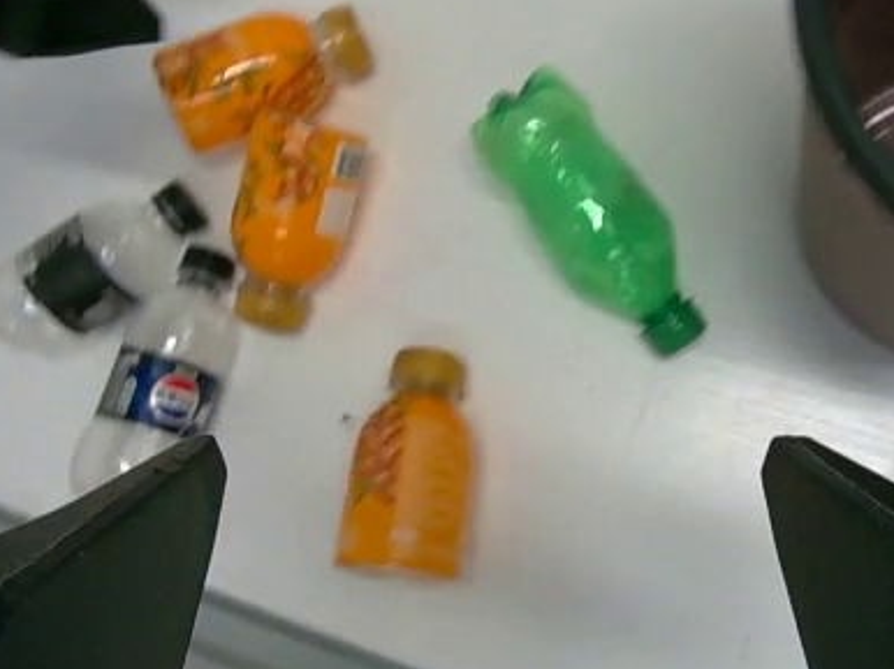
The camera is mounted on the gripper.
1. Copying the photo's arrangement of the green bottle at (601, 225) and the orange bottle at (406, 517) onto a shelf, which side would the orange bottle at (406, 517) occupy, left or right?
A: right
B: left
B
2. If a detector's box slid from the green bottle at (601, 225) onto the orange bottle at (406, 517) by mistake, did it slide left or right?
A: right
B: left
B
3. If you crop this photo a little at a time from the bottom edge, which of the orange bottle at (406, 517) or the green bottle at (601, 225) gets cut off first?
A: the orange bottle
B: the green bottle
A
